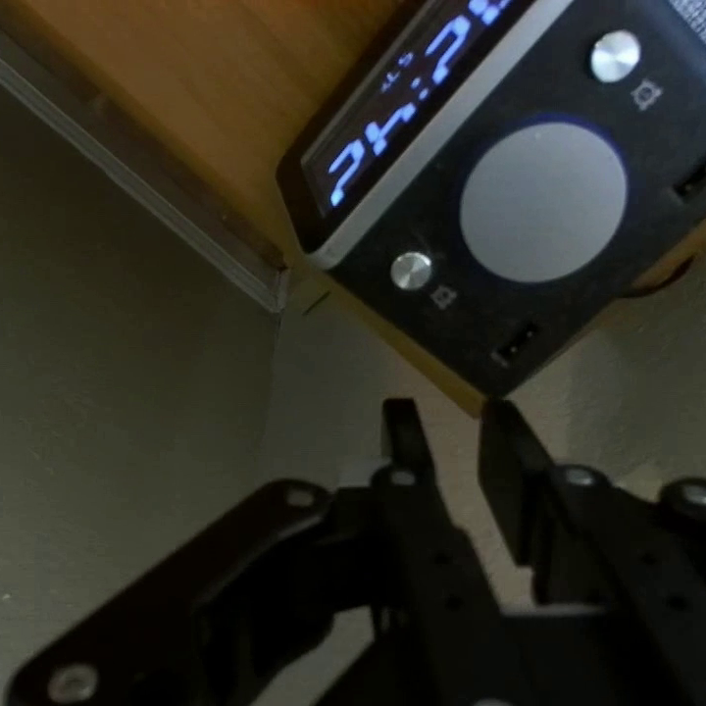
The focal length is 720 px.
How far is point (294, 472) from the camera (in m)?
0.563
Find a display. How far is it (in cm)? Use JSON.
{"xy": [436, 50], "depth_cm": 18.6}
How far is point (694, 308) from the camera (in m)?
0.350
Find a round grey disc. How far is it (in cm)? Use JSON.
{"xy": [545, 187], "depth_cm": 17.1}
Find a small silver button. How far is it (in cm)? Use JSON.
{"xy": [615, 52], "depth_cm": 15.7}
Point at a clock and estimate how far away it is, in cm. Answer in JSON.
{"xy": [536, 130], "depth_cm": 16.5}
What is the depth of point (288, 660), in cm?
11.8
